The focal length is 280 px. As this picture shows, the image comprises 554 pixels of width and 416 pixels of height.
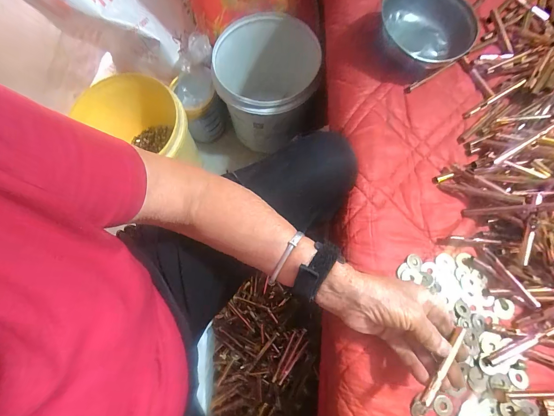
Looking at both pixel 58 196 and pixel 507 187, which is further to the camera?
pixel 507 187

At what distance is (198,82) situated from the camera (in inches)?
32.28

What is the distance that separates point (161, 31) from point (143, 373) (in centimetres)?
88.5

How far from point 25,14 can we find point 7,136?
54.91 inches

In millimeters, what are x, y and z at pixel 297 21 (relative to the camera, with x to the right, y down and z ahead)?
(51, -464, 709)

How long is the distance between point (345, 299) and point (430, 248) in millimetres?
166

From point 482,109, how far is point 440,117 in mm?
57

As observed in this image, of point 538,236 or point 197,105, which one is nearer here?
point 538,236

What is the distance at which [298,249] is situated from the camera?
293 millimetres

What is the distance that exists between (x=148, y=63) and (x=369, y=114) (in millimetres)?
784

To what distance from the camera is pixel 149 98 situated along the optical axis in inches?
30.51

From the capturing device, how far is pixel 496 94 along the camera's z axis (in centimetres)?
41.8

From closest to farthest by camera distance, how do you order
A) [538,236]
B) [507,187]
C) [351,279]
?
[351,279] < [538,236] < [507,187]

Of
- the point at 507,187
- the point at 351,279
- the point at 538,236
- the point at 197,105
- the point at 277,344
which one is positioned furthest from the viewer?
the point at 197,105

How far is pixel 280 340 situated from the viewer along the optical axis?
1.900 feet

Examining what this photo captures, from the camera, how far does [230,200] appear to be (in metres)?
0.309

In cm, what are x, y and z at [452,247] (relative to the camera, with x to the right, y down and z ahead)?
(22.8, 5.2, 37.1)

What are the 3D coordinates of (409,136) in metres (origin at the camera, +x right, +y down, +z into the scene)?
(0.191, -0.102, 0.413)

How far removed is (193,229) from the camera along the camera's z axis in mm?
320

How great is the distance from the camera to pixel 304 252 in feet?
0.956

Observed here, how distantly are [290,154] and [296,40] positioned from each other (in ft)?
1.779

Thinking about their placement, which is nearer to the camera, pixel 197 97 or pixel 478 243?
pixel 478 243

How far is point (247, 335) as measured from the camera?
60.7cm
